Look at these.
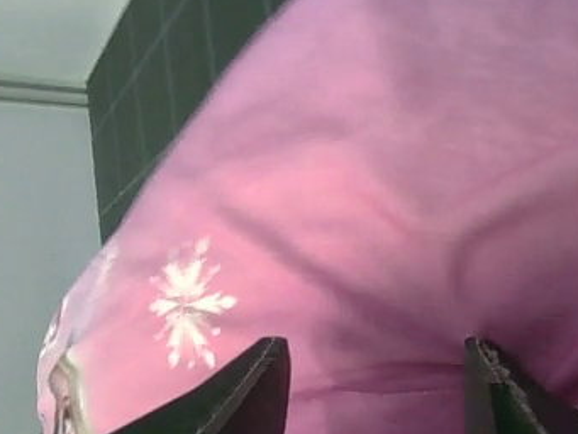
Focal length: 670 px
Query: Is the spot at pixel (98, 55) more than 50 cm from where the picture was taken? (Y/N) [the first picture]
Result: Y
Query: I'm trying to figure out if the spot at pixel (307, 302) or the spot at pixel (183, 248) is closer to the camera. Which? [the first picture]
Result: Looks like the spot at pixel (307, 302).
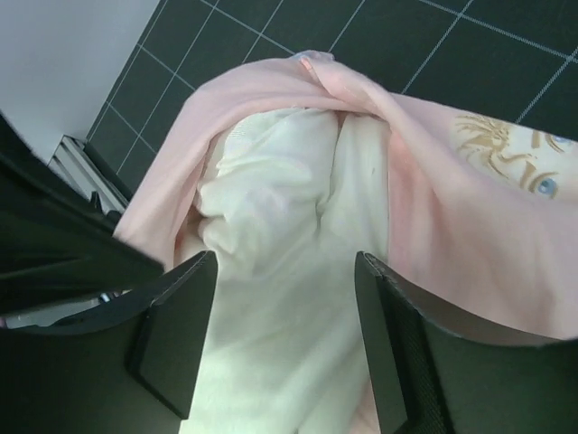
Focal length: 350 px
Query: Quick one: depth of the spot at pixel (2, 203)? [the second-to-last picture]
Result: Roughly 94.6 cm.
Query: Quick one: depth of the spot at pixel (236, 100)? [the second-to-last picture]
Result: 19.8 cm.
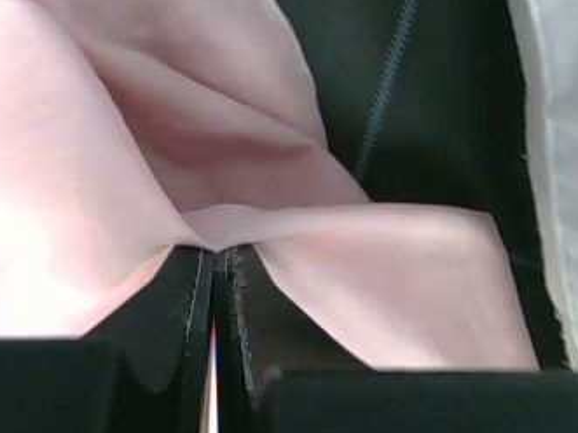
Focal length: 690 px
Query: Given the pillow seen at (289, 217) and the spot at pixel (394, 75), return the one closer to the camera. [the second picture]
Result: The pillow seen at (289, 217) is closer to the camera.
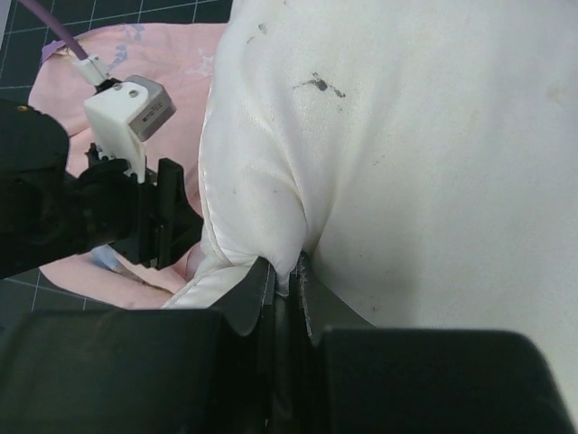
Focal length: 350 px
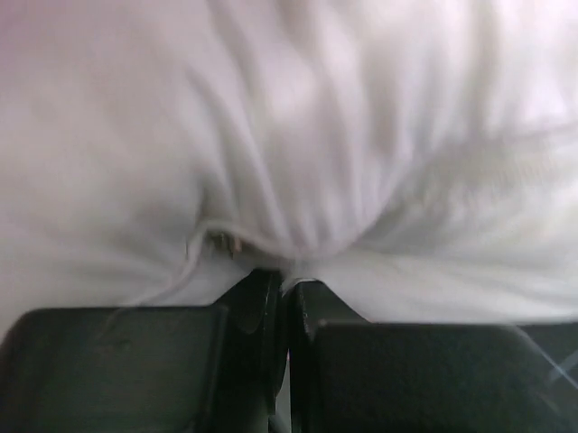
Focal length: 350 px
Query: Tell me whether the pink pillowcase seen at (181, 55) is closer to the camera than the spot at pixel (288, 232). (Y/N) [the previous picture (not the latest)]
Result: N
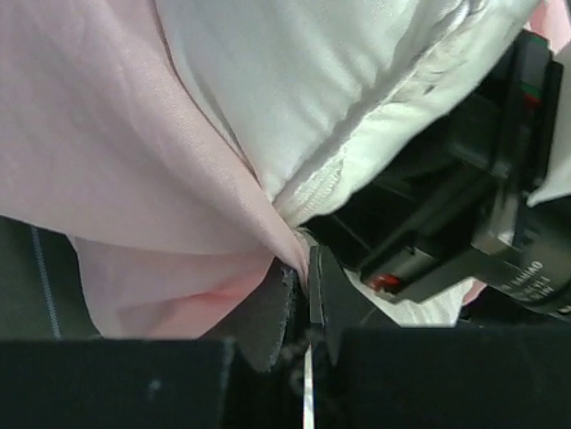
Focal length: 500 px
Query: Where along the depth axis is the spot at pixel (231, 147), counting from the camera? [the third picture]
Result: I'd estimate 18.8 cm.
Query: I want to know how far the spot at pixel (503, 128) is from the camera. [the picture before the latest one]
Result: Close to 15.6 cm.
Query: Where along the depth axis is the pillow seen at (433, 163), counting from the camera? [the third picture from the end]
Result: Approximately 14.9 cm.
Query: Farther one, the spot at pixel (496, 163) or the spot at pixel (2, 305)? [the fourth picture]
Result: I think the spot at pixel (2, 305).
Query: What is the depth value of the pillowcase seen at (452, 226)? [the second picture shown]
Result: It's roughly 16.7 cm from the lens.
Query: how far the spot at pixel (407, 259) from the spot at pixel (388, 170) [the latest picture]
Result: Somewhere around 3.4 cm.
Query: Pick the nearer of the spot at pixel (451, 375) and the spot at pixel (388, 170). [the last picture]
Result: The spot at pixel (451, 375) is closer to the camera.
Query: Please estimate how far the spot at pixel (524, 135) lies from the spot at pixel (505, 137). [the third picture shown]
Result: Approximately 0.6 cm.
